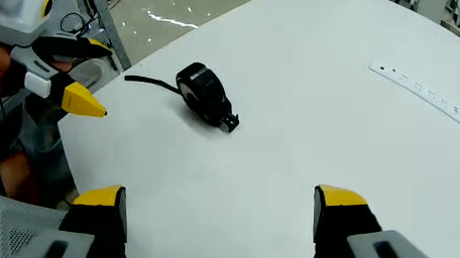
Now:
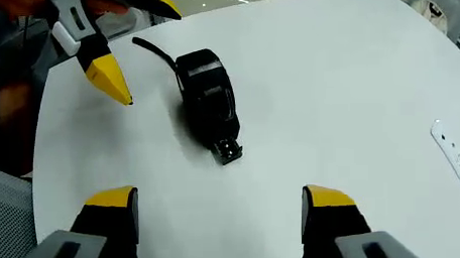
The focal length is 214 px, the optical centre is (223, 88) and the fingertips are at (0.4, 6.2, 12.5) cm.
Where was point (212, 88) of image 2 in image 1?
[209, 82]
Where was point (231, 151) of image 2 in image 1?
[231, 121]
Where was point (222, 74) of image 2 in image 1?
[211, 73]
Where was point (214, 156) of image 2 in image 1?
[221, 129]
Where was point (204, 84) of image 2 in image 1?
[203, 81]
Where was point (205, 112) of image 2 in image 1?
[210, 99]
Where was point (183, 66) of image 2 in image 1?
[184, 76]
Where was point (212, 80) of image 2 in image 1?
[206, 78]
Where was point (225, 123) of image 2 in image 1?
[222, 104]
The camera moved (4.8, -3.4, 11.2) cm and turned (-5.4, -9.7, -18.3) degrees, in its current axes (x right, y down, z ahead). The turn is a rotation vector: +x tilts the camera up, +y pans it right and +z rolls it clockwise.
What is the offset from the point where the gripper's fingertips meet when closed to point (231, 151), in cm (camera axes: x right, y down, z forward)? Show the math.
In image 1: (231, 121)
Lens distortion: small
Without the rotation = (231, 121) rotated by (5.4, 9.7, 18.3) degrees = (259, 108)
Shift in y = 108 - 151 = -43 px
Pixels from centre = 108 - 88 = 20 px
Depth = (focal length * move down - pixels from centre * move ahead) / shift = (214 * (-3.4) - 20 * 11.2) / (-43) = (-727.6 - 224) / (-43) = -951.6 / (-43) = 22.1 cm
Right of the camera: about 0.9 cm
Down from the camera: about 6.8 cm
From the fingertips = (right, down, depth) - fingertips = (0.9, 6.8, 22.1) - (0.4, 6.2, 12.5) = (0.5, 0.6, 9.6) cm
Would the fingertips close on that exact spot? no
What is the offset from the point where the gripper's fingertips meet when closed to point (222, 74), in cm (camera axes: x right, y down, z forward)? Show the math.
In image 1: (211, 73)
Lens distortion: small
Without the rotation = (211, 73) rotated by (5.4, 9.7, 18.3) degrees = (256, 55)
Shift in x = 256 - 222 = 34 px
Pixels from centre = 256 - 223 = 33 px
Depth = (focal length * move right - pixels from centre * move ahead) / shift = (214 * 4.8 - 33 * 11.2) / 34 = (1027.2 - 369.6) / 34 = 657.6 / 34 = 19.3 cm
Right of the camera = (x - centre x) * depth / focal length = (222 - 223) * 19.3 / 214 = -0.1 cm
Down from the camera = (y - centre y) * depth / focal length = (74 - 88) * 19.3 / 214 = -1.3 cm
From the fingertips = (right, down, depth) - fingertips = (-0.1, -1.3, 19.3) - (0.4, 6.2, 12.5) = (-0.5, -7.5, 6.8) cm
Would the fingertips close on that exact spot? no
